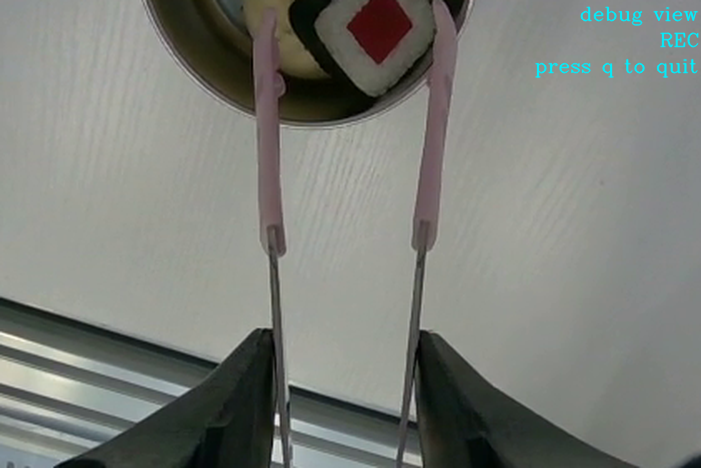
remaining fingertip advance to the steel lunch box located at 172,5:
0.147 m
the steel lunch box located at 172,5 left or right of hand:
left
